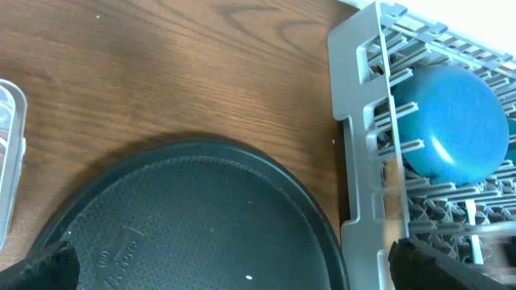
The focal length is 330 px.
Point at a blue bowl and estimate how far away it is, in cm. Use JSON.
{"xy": [460, 124], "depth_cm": 46.6}
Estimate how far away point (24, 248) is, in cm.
29.7
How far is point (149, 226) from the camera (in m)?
0.35
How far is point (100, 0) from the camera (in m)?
0.40
